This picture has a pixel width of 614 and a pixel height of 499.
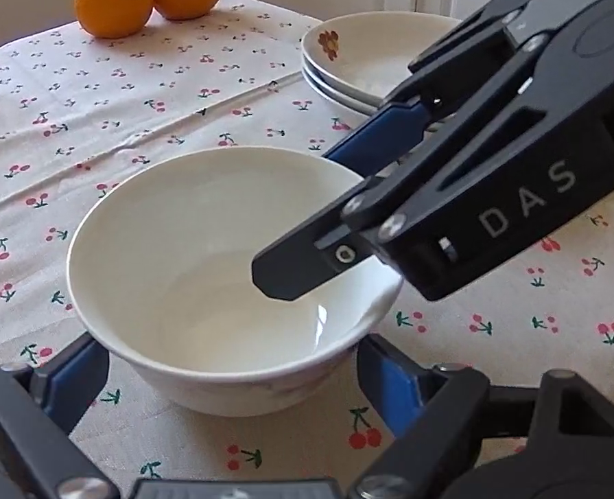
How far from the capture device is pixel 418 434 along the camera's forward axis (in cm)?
7.7

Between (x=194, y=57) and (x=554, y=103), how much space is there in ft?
1.232

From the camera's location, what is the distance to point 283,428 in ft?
0.570

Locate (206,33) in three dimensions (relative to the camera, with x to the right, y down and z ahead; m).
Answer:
(-0.092, -0.205, 0.450)

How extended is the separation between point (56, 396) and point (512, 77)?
0.129m

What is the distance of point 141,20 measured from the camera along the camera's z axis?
43.9 centimetres

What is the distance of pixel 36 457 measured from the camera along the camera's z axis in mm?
63

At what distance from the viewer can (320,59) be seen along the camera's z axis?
33.4 centimetres

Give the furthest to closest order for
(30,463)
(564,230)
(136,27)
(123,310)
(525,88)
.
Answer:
(136,27) → (564,230) → (123,310) → (525,88) → (30,463)

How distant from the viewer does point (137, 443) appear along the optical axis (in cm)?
16.4

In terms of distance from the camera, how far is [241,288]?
193 millimetres

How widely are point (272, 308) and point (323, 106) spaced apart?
0.203m

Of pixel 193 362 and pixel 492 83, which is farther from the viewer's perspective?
pixel 193 362

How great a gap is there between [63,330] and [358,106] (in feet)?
0.622

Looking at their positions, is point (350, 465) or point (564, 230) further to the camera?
point (564, 230)

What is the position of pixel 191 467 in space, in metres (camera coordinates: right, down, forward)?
(-0.037, 0.075, 0.160)

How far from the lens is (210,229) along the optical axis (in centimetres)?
19.4
